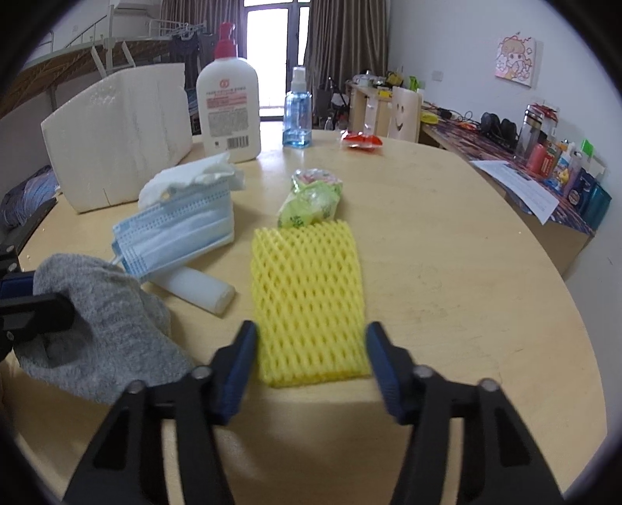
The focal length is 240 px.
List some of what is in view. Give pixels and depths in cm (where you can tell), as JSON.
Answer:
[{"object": "yellow foam net", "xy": [306, 295]}, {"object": "round wooden table", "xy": [447, 279], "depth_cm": 16.3}, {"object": "white tube", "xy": [198, 289], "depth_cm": 13.6}, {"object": "blue face mask", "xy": [175, 233], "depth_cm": 13.8}, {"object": "green snack bag", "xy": [311, 198], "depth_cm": 17.5}, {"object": "red packet", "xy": [360, 141], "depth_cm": 31.8}]

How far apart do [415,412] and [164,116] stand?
36.5 centimetres

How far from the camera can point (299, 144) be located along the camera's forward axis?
0.32m

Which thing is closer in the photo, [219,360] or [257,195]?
[219,360]

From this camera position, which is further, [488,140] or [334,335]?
[488,140]

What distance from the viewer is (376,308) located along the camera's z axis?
0.14m

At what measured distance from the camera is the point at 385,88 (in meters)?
1.76

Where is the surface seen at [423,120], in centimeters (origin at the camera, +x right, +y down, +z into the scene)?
(36.4, -47.0, 61.1)

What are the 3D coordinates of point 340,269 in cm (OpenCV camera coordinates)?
(1.8, 0.3, 14.7)

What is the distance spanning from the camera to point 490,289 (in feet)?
0.52

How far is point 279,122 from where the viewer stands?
303.2cm

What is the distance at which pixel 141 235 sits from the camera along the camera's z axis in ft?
0.40

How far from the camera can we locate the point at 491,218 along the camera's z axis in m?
0.24

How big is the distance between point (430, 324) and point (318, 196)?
0.399 ft

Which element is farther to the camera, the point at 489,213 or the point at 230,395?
the point at 489,213

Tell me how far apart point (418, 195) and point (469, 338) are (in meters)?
0.18

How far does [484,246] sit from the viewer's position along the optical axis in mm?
196

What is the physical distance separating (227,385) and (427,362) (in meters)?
0.11
